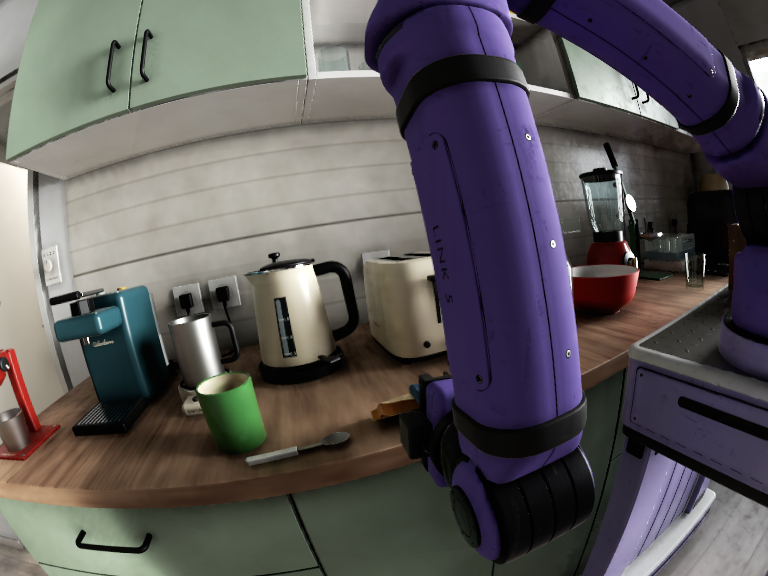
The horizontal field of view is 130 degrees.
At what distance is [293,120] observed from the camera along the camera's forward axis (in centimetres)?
82.5

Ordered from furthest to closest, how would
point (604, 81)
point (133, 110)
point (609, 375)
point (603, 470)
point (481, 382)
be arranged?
1. point (604, 81)
2. point (603, 470)
3. point (133, 110)
4. point (609, 375)
5. point (481, 382)

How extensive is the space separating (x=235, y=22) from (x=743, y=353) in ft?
3.37

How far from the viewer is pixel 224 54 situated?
53.0cm

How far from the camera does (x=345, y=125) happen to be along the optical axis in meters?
0.90

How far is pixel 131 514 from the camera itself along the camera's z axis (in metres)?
0.31

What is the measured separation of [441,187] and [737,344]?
418 millimetres

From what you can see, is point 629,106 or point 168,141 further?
point 629,106

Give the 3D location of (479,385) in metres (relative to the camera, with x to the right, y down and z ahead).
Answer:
(0.044, 0.045, 0.147)

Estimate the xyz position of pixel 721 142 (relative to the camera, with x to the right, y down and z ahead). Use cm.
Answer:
(31.6, -13.6, 18.1)

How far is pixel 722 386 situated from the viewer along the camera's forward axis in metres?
0.24

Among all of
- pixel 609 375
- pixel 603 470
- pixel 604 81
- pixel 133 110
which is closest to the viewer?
pixel 609 375

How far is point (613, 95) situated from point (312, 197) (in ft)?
3.49

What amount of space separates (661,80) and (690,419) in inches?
15.26

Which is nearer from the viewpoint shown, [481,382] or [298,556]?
[481,382]

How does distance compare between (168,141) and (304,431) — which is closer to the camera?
(304,431)

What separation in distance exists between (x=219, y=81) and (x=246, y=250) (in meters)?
0.46

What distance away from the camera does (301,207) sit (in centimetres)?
89.8

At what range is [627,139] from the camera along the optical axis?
125.5cm

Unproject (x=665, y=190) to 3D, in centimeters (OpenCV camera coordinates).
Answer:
(159.2, -55.1, 139.0)

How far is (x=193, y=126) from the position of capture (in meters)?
0.69

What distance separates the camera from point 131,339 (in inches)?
20.26

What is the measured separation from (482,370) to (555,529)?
0.11 meters
